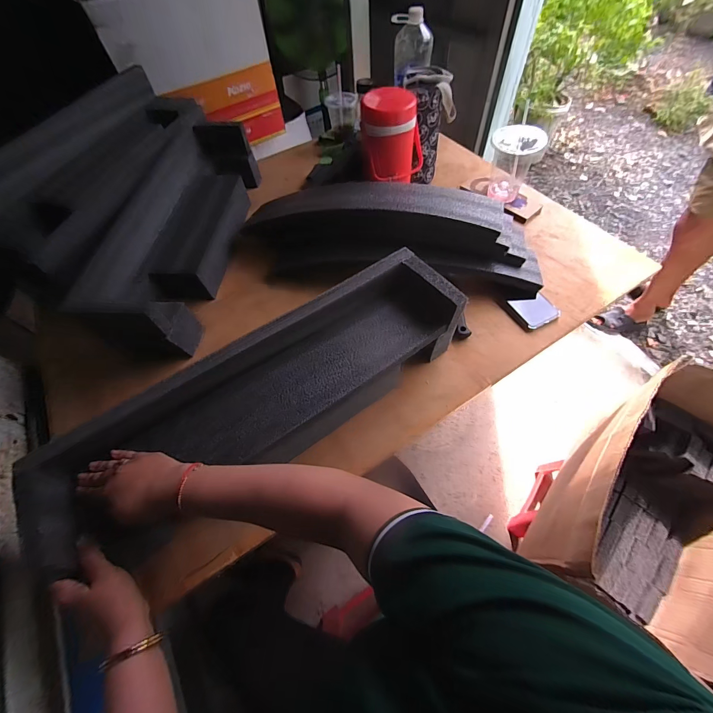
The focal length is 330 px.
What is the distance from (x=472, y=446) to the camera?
4.251ft

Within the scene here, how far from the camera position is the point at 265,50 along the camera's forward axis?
43.74 inches

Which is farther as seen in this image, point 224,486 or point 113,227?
point 113,227

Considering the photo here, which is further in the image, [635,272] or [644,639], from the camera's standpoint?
[635,272]

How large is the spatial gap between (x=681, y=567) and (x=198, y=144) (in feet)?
5.07

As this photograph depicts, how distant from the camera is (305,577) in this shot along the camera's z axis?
1.08 meters

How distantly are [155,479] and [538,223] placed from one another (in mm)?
936

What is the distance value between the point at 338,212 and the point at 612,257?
0.62m

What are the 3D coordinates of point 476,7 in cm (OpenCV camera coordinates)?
(39.8, -115.8, 107.5)

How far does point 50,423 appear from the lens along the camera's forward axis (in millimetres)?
614

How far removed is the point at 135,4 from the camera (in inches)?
35.19

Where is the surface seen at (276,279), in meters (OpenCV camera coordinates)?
(-0.192, -0.184, 0.785)

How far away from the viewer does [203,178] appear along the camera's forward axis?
853 millimetres

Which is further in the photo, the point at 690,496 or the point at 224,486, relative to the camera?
the point at 690,496

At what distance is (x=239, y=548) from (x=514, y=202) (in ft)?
3.13

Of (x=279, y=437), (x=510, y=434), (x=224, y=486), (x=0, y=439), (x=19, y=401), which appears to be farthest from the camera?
(x=510, y=434)

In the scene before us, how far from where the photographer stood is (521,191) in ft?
2.74

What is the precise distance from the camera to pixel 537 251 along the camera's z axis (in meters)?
0.75

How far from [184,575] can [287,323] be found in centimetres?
38.8

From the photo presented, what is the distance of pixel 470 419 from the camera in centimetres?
136.3

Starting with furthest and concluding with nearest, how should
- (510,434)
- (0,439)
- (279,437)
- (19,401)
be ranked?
(510,434), (19,401), (0,439), (279,437)

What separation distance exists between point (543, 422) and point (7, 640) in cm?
154.8

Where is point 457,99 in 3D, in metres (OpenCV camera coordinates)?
(0.403, -1.028, 1.304)
